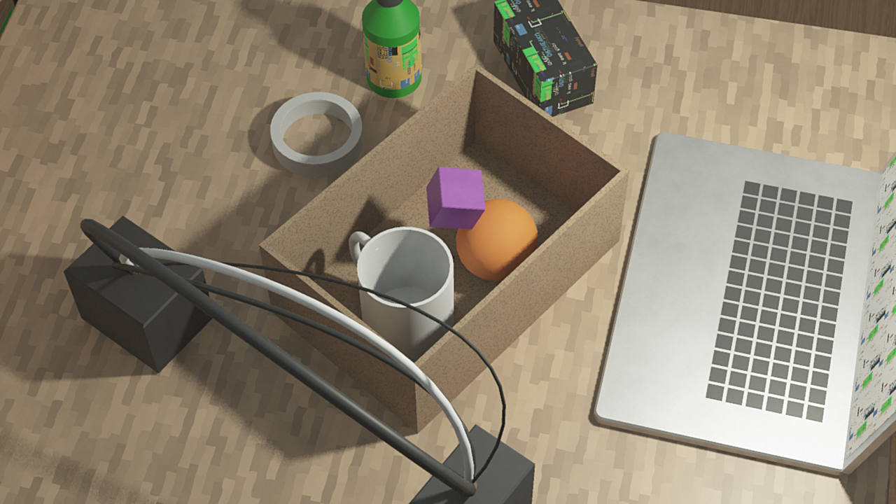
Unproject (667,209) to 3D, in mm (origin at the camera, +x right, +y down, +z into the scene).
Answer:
(226, -44, 1630)

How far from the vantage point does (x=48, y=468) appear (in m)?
1.486

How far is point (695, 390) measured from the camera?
151.3 cm

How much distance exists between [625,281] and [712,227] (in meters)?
0.113

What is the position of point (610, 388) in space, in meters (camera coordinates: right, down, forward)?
(0.155, 0.131, 1.515)

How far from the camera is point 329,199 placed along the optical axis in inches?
59.87

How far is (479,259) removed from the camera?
154.1cm

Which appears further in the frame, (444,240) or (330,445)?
(444,240)

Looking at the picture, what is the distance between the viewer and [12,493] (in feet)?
4.831

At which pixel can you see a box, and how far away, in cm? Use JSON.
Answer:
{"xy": [544, 54], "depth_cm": 167.7}

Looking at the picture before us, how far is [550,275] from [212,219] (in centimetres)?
36.6

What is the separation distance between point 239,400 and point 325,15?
0.498 metres

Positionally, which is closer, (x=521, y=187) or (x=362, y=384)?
(x=362, y=384)

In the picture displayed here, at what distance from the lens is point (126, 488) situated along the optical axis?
58.04 inches

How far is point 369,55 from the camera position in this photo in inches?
66.48

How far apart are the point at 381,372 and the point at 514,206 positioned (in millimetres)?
220

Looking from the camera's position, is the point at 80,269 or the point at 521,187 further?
the point at 521,187

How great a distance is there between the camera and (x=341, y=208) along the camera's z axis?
155.1cm
